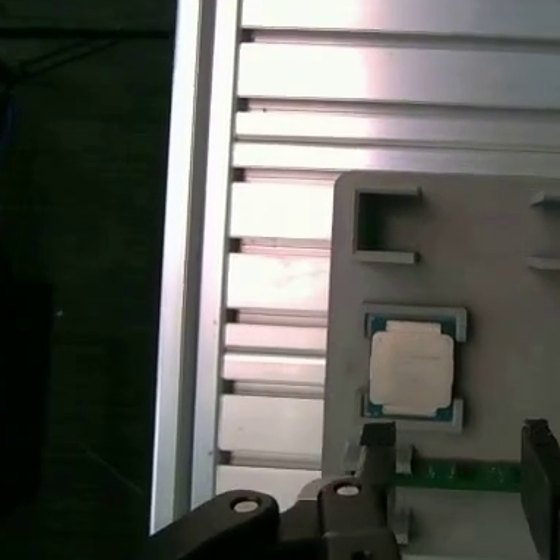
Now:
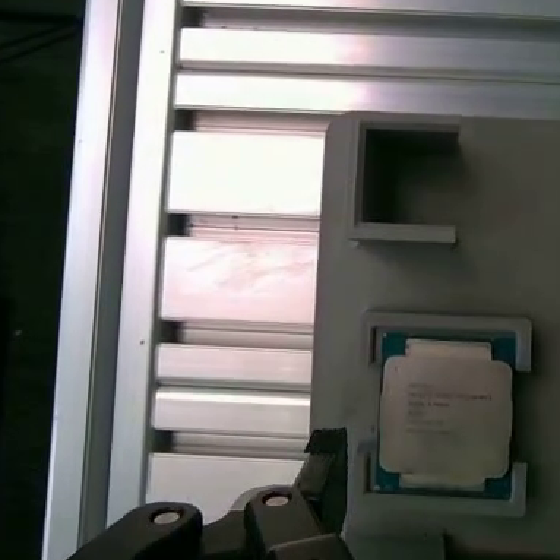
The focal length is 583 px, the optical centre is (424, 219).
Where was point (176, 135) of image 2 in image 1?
[234, 185]
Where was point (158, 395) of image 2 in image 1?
[225, 357]
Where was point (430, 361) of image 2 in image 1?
[402, 335]
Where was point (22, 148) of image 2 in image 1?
[58, 148]
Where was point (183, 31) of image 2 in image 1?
[237, 114]
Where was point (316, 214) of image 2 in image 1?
[328, 239]
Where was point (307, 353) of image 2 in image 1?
[323, 329]
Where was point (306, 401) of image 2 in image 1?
[322, 361]
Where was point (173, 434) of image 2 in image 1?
[235, 383]
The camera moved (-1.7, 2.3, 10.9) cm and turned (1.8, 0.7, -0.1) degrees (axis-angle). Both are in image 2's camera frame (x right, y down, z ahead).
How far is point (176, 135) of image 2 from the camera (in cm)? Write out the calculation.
In image 1: (234, 185)
Lens distortion: small
Corrected for the turn = (234, 185) rotated by (-1.8, -0.7, 0.1) degrees = (226, 203)
Parallax in y = 203 − 135 = 68 px
Pixels from centre = 203 − 219 = -16 px
Depth = (focal length × move down − pixels from centre × move ahead) / parallax = (583 × 2.3 − (-16) × 10.9) / 68 = (1340.9 − (-174.4)) / 68 = 1515.3 / 68 = 22.3 cm
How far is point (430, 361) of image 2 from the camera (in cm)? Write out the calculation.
In image 1: (402, 335)
Lens distortion: small
Corrected for the turn = (402, 335) rotated by (-1.8, -0.7, 0.1) degrees = (394, 354)
Parallax in x = 394 − 430 = -36 px
Pixels from centre = 394 − 424 = -30 px
Depth = (focal length × move right − pixels from centre × move ahead) / parallax = (583 × (-1.7) − (-30) × 10.9) / (-36) = (-991.1 − (-327)) / (-36) = -664.1 / (-36) = 18.4 cm
